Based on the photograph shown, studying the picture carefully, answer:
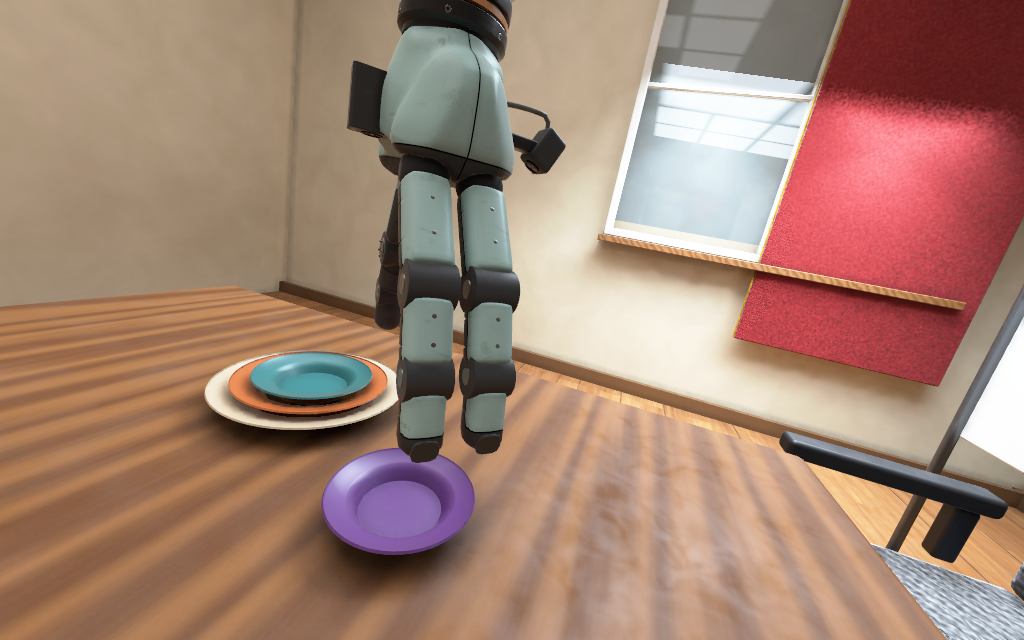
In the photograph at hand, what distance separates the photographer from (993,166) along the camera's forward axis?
1784mm

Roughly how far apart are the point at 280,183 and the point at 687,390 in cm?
351.9

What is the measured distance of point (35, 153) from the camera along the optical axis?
1854mm

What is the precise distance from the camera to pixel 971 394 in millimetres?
1237

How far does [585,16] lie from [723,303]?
195.8cm

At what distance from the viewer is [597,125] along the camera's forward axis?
2.395m

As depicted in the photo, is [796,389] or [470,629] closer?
[470,629]

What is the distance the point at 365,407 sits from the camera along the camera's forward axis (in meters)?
0.357

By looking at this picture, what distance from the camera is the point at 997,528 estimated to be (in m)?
1.801

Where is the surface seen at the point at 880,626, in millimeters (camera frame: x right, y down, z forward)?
(242, 202, 248)

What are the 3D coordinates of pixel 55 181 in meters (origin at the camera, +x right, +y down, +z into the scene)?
(-2.346, -0.712, 1.939)

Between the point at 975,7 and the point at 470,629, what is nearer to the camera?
the point at 470,629

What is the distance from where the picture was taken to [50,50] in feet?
5.964

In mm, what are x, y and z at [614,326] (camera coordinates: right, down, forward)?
(702, 44, 2583)

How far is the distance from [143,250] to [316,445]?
3.007 m

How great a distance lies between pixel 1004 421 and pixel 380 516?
5.944 ft

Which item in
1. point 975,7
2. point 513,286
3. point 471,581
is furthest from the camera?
point 975,7

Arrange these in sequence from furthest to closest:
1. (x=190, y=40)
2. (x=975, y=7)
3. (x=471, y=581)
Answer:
1. (x=190, y=40)
2. (x=975, y=7)
3. (x=471, y=581)

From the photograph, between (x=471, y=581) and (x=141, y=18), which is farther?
(x=141, y=18)

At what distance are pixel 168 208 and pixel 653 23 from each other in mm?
3211

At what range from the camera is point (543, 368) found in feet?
8.924

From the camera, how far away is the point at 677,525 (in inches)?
12.00

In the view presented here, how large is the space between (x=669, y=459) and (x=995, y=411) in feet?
5.060
